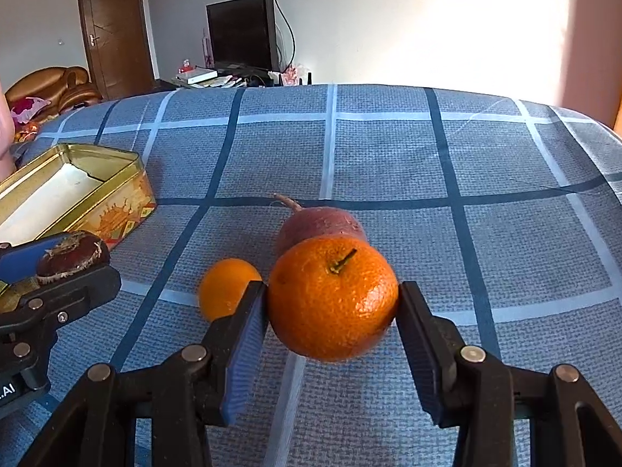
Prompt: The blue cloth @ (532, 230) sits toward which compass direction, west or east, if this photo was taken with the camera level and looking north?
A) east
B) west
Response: A) east

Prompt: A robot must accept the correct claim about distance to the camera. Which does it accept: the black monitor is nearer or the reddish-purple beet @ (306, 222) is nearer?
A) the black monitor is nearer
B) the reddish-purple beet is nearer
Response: B) the reddish-purple beet is nearer

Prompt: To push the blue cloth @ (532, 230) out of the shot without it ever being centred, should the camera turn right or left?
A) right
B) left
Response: B) left

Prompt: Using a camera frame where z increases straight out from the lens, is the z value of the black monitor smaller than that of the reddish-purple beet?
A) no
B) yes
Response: A) no

